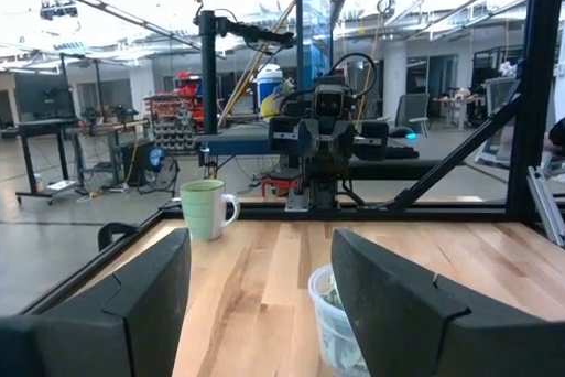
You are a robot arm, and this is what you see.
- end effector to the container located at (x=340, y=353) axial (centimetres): 14.5
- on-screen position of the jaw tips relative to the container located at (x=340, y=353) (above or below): above
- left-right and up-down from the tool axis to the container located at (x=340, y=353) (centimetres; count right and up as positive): 8.6, -19.1
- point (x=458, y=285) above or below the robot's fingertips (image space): below
